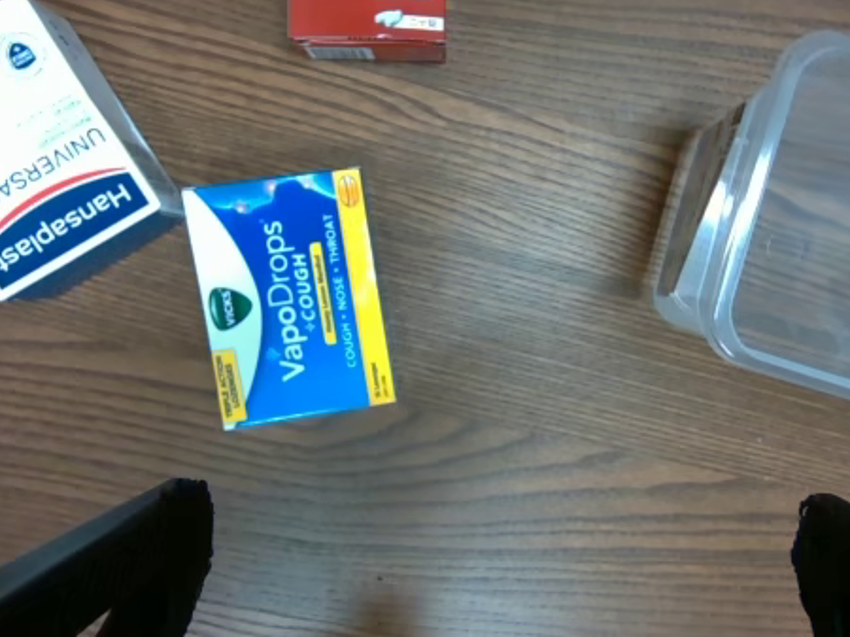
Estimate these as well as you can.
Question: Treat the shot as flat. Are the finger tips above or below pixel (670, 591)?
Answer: Above

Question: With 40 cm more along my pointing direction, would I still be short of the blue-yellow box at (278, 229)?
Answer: No

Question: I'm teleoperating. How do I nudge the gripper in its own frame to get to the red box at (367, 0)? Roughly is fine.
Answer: Left by 6 cm; up by 7 cm; forward by 23 cm

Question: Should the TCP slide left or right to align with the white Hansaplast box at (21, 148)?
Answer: Left

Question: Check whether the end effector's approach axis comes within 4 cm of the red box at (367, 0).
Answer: No

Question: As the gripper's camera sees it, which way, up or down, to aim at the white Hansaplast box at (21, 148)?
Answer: Up

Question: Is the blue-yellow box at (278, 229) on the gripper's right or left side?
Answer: Left

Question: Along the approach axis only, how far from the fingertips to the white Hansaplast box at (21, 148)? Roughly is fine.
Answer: 19 cm

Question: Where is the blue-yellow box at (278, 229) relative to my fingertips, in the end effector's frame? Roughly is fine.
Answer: Left by 10 cm; down by 2 cm; forward by 19 cm

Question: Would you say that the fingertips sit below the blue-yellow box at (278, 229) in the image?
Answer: Yes

